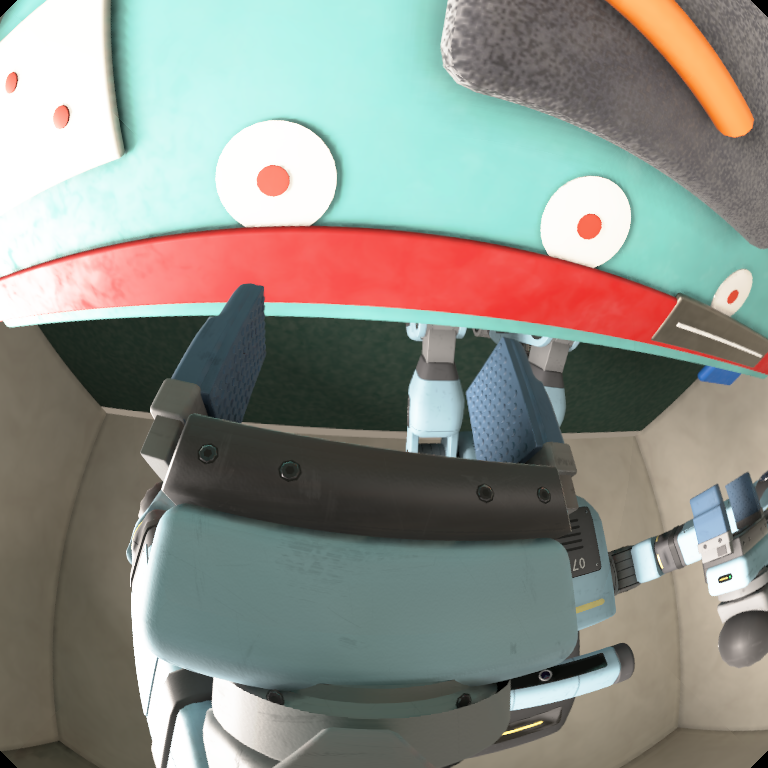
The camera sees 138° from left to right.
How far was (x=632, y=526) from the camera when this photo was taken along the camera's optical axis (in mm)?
1880

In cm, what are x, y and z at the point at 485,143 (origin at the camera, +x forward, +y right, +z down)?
(20.0, 8.3, -19.6)

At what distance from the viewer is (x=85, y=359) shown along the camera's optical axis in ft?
4.929

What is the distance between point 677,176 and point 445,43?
220mm

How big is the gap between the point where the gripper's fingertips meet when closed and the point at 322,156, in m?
0.191

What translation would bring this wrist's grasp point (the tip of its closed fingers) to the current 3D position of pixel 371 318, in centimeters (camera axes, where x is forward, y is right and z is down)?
(23.0, -1.2, -5.9)

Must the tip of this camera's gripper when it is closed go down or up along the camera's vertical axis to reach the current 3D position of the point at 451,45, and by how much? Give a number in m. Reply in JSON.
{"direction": "up", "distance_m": 0.189}

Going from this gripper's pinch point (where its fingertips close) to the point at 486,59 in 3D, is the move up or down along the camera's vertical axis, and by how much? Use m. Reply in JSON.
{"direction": "up", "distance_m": 0.176}

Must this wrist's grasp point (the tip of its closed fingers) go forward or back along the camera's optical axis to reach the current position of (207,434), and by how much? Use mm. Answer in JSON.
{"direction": "back", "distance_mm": 70}

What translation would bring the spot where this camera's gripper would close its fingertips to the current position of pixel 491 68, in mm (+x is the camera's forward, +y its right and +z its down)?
(-14, 66, -172)

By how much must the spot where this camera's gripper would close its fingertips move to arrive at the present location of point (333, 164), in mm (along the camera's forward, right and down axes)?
(86, -39, -162)

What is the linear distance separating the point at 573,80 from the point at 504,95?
0.163 ft

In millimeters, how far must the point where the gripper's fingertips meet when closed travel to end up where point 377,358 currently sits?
1450

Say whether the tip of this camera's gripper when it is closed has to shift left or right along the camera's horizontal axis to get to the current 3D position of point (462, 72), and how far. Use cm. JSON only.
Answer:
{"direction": "right", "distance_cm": 5.1}

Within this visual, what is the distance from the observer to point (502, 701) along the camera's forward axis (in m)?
0.036

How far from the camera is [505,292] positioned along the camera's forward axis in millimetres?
311

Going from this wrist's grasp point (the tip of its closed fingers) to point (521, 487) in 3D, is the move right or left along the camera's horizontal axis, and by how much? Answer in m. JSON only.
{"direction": "right", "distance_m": 0.036}

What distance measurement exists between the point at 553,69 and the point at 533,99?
29mm

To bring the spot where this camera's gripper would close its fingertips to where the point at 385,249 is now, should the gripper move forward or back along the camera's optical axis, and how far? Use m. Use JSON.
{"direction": "forward", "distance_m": 0.145}

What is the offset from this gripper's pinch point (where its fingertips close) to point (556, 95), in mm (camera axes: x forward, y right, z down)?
(-7, 113, -168)
